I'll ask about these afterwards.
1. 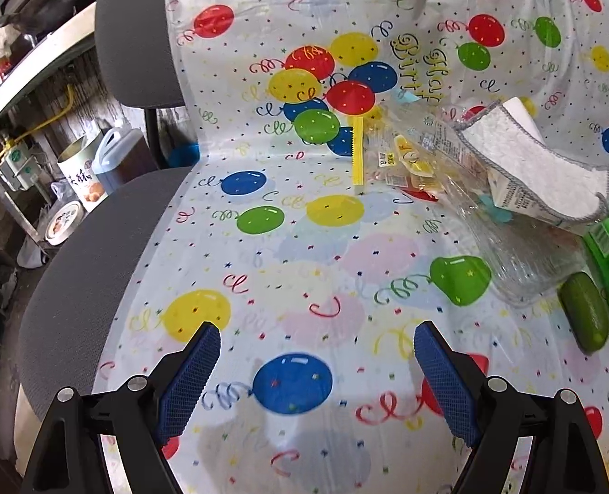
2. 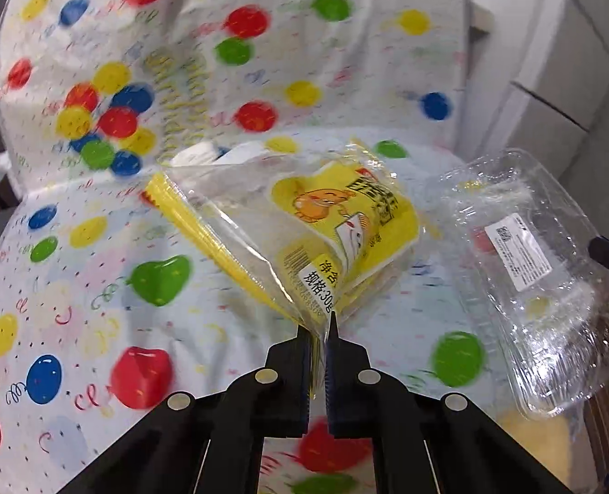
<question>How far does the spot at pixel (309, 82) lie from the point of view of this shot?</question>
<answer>Approximately 31 cm</answer>
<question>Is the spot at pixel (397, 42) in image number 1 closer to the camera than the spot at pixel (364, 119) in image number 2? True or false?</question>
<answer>True</answer>
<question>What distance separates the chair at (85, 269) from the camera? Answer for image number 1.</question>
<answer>Approximately 22 cm</answer>
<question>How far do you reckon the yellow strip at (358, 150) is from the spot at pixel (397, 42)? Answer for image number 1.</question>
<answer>Approximately 13 cm</answer>
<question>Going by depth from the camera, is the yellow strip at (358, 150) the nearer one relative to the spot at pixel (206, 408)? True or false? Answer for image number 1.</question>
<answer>False</answer>
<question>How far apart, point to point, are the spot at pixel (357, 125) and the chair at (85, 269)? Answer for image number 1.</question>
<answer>Approximately 33 cm</answer>
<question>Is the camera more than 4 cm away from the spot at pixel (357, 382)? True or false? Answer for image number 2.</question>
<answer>True</answer>
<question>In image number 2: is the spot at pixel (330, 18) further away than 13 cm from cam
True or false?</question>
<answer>True</answer>
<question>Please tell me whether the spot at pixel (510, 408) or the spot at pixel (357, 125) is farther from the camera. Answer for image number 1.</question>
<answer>The spot at pixel (357, 125)</answer>
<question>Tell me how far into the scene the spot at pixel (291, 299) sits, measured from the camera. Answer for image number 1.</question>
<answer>Approximately 18 cm</answer>
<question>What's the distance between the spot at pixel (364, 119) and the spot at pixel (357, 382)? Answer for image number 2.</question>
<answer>Approximately 37 cm</answer>
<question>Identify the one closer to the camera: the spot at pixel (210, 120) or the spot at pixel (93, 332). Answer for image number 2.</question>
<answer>The spot at pixel (93, 332)</answer>
